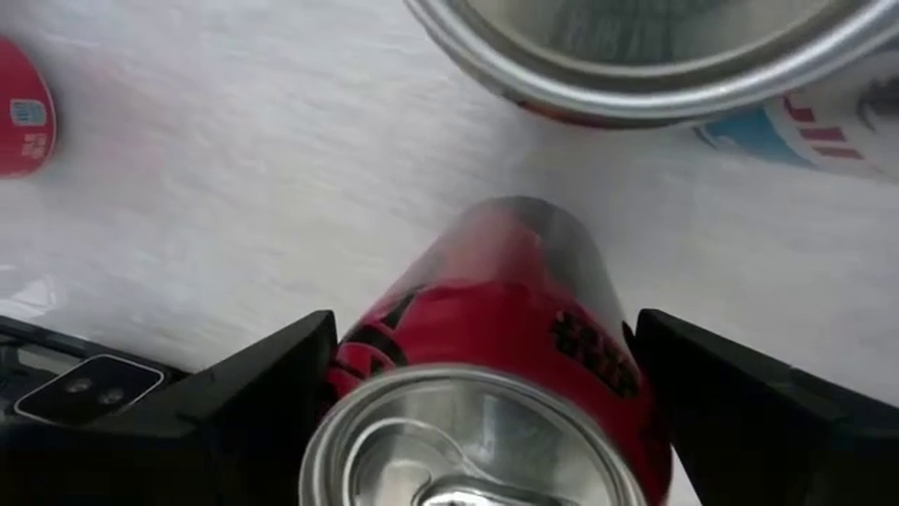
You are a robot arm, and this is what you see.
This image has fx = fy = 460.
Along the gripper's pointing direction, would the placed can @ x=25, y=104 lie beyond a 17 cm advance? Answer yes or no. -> no
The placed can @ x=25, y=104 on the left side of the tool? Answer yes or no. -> yes
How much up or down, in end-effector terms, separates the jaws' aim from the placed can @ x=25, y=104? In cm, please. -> 4.7 cm up
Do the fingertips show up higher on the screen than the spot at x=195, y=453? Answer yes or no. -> yes
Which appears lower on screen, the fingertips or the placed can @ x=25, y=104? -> the fingertips
